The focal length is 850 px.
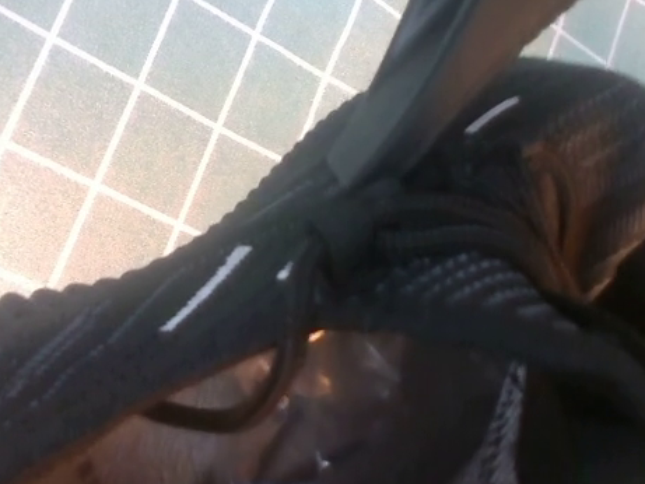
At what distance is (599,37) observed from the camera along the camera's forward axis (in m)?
0.513

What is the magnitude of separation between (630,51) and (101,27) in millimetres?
323

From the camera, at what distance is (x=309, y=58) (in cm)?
41.3

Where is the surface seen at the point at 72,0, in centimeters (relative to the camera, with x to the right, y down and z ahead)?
(-10.6, -10.2, 35.7)

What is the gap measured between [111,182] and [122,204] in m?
0.011

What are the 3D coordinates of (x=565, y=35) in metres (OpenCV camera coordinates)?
(0.139, -0.118, 0.499)

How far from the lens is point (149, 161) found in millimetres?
367

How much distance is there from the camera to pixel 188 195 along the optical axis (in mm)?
375

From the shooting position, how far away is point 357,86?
16.70 inches

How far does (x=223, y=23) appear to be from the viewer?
392 millimetres

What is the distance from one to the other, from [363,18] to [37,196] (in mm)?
189

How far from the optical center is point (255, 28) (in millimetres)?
400

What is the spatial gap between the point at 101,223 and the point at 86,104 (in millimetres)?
51

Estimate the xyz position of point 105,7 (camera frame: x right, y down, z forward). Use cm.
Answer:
(-9.3, -10.1, 36.4)

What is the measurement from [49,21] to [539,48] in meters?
0.272

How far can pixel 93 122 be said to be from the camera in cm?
35.6

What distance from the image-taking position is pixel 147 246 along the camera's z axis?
0.364 metres

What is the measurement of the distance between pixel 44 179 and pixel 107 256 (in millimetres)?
41
